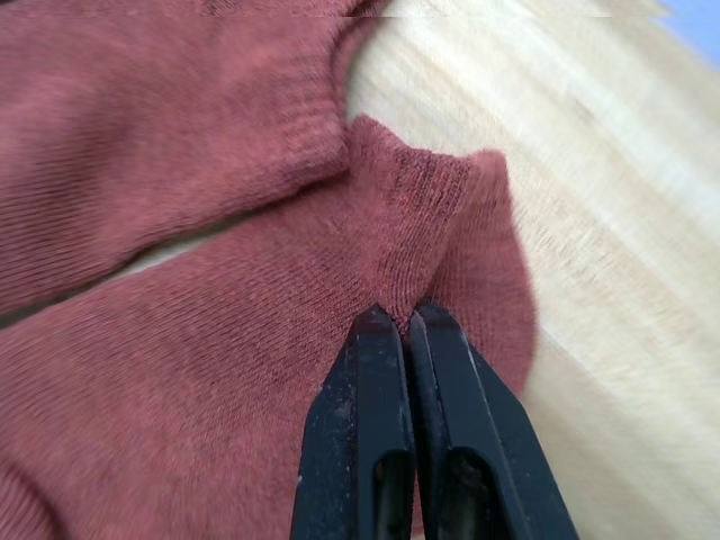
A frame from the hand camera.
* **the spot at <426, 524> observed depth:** 6.3 centimetres.
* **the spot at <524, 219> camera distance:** 11.7 centimetres.
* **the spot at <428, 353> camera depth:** 7.4 centimetres.
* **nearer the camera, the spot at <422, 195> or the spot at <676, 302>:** The spot at <422, 195>.
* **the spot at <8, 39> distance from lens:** 11.8 centimetres.
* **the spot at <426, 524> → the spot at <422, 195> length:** 6.3 centimetres.
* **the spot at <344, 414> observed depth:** 6.5 centimetres.
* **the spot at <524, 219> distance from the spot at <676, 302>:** 4.8 centimetres.
